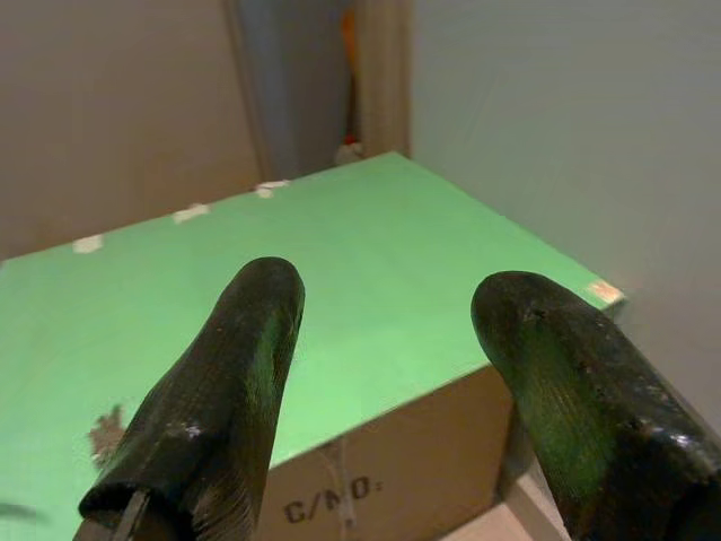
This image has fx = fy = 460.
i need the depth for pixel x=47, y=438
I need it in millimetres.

about 358 millimetres

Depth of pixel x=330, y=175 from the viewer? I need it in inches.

about 29.4 inches

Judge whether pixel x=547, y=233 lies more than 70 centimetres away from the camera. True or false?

false

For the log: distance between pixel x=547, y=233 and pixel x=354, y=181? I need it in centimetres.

about 31.9 centimetres

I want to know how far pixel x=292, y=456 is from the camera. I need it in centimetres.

about 32.5 centimetres

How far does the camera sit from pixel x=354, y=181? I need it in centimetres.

about 71.7 centimetres

